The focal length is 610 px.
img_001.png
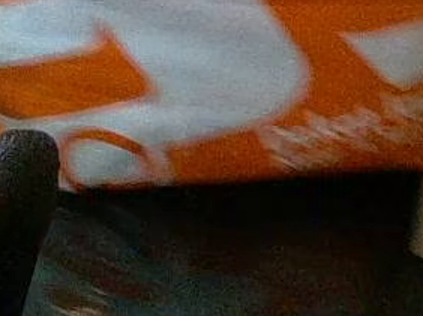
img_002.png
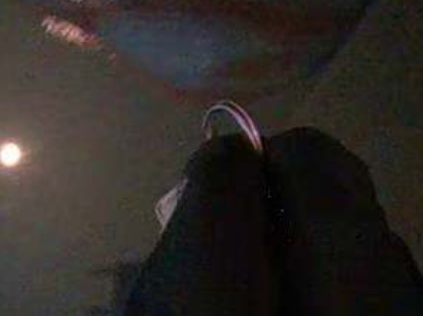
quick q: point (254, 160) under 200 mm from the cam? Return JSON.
{"result": true}

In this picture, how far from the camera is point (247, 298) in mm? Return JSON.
{"result_mm": 62}

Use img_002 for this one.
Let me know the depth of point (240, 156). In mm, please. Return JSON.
{"result_mm": 85}

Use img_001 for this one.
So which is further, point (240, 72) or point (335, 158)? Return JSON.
{"result": "point (335, 158)"}

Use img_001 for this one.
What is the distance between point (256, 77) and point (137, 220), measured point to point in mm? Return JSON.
{"result_mm": 113}

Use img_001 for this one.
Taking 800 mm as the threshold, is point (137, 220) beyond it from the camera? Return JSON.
{"result": false}

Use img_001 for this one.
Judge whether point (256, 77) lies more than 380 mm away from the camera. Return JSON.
{"result": false}

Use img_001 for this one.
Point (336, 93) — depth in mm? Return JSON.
{"result_mm": 286}

